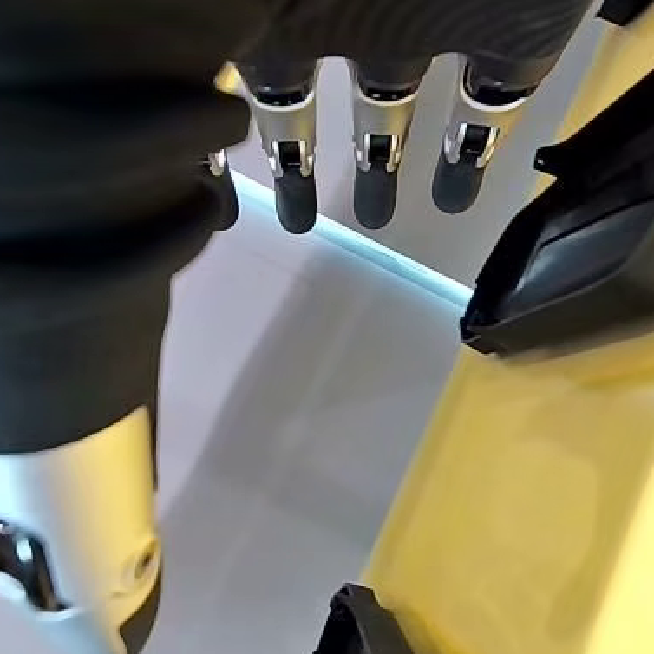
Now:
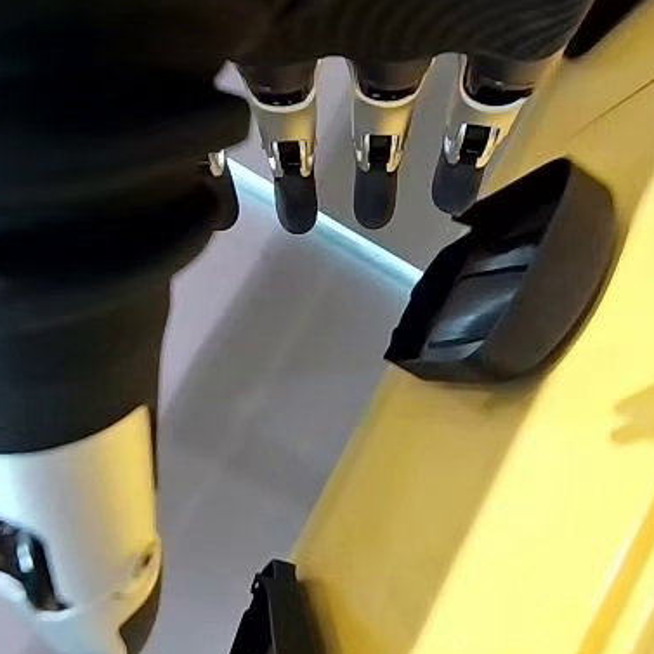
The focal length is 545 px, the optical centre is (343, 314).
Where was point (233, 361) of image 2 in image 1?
[272, 388]
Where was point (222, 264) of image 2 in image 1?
[257, 288]
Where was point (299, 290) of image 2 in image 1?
[337, 311]
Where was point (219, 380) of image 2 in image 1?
[258, 409]
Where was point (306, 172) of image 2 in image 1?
on the gripper
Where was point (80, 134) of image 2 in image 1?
on the gripper
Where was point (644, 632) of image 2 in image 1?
out of view
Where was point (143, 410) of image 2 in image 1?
on the gripper
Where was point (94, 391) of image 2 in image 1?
on the gripper
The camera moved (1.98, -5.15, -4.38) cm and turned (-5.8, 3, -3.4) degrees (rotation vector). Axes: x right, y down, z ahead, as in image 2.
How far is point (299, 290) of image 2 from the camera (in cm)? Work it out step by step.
In image 1: (337, 311)
Lens distortion: small
Corrected for the turn = (337, 311) rotated by (5.8, -3, 3.4) degrees = (310, 254)
Disparity in y = 254 - 290 = -36 px
Pixels from centre = 254 - 314 = -60 px
Depth = (focal length * move down - pixels from centre * move ahead) / disparity = (545 * (-5.15) - (-60) * (-4.38)) / (-36) = (-2806.75 - 262.8) / (-36) = -3069.55 / (-36) = 85.3 cm
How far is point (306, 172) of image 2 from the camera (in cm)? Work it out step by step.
In image 1: it moves with the camera, so can't triangulate
Estimated depth ≈ 17.8 cm
